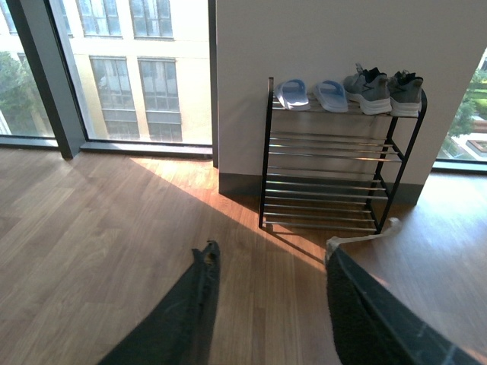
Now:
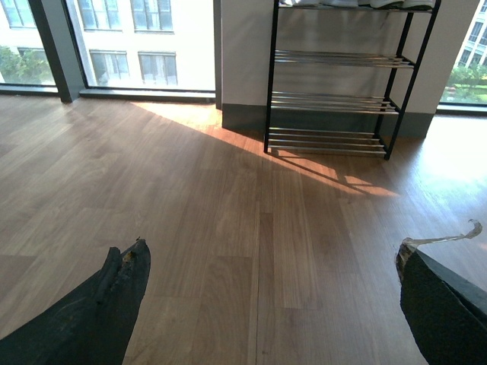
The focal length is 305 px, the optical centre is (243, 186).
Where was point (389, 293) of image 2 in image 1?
hidden
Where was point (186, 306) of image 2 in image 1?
hidden
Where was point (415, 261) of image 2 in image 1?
on the gripper
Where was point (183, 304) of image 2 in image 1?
hidden
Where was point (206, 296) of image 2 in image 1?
hidden
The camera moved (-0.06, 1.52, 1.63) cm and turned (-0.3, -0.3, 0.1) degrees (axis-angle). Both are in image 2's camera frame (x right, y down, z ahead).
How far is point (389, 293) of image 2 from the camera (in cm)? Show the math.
Same point in image 1: hidden, so can't triangulate
Depth ≈ 67.8 cm
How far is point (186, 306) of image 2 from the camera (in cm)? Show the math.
Same point in image 1: hidden, so can't triangulate
Depth ≈ 64.8 cm
